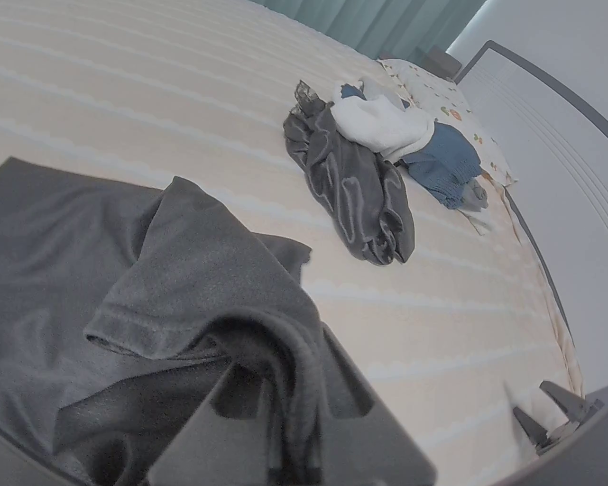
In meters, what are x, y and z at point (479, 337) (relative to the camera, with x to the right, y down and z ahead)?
(0.251, 0.146, 0.311)

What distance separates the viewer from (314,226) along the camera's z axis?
0.267 m

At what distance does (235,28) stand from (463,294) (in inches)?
30.23

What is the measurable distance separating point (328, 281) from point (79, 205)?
22.1cm

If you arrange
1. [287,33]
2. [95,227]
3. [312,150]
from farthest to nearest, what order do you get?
[287,33] > [312,150] > [95,227]

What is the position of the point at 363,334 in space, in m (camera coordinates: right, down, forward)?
(0.056, 0.089, 0.231)

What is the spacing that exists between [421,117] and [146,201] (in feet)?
1.276

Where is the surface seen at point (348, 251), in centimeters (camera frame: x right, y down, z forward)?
(4.9, 1.0, 27.2)

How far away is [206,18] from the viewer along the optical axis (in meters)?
0.434

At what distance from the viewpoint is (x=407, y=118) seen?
0.321 metres

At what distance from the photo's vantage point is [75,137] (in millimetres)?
171

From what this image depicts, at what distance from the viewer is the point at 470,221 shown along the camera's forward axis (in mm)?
480

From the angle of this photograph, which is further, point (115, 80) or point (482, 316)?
point (482, 316)

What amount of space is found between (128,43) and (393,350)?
1.886ft

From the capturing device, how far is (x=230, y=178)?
24.4cm

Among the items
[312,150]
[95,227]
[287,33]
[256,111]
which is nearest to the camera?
[95,227]

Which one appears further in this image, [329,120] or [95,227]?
[329,120]

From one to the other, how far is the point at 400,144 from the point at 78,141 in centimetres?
39.6

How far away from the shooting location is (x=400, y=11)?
0.963 metres

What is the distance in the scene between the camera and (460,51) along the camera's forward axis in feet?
3.296

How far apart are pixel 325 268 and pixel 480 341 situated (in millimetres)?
270

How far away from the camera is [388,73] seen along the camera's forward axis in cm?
85.6

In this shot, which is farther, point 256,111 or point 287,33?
point 287,33
